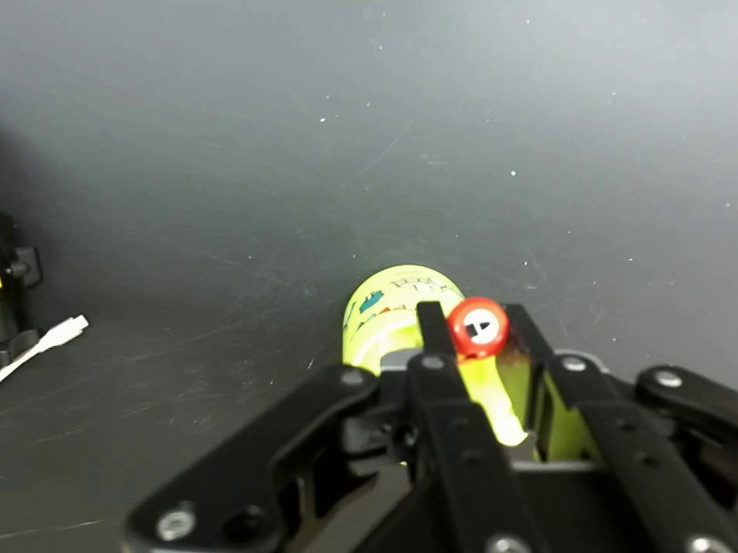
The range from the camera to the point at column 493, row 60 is 329 mm.
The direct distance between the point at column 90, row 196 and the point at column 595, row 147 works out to 308 mm.
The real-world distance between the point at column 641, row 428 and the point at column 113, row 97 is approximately 324 mm.
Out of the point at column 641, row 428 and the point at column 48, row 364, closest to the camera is the point at column 641, row 428.
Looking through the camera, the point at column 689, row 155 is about 352 mm away.
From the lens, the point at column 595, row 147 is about 347 mm away.
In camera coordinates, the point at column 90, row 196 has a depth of 339 mm.
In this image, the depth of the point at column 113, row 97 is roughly 323 mm.
